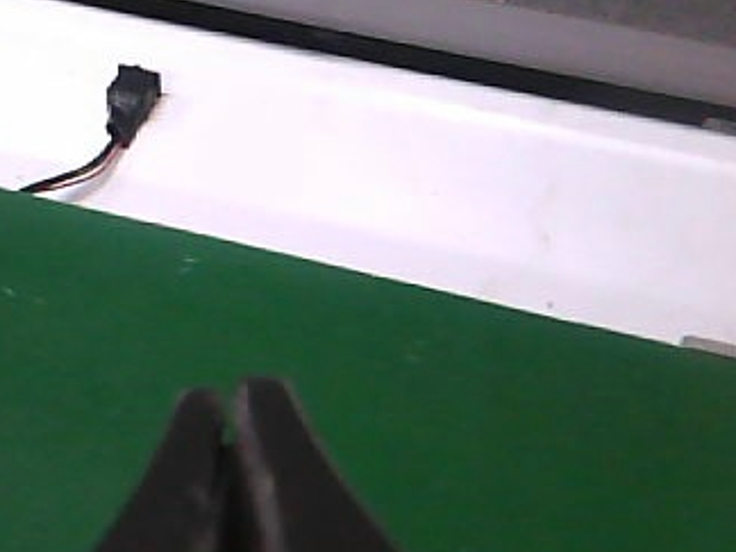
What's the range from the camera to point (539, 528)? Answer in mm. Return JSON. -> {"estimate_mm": 334}
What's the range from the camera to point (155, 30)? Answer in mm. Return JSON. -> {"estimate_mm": 543}
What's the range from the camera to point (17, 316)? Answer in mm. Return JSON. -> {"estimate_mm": 356}
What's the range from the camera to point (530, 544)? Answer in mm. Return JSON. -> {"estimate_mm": 331}
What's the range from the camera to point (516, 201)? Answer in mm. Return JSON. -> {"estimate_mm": 497}
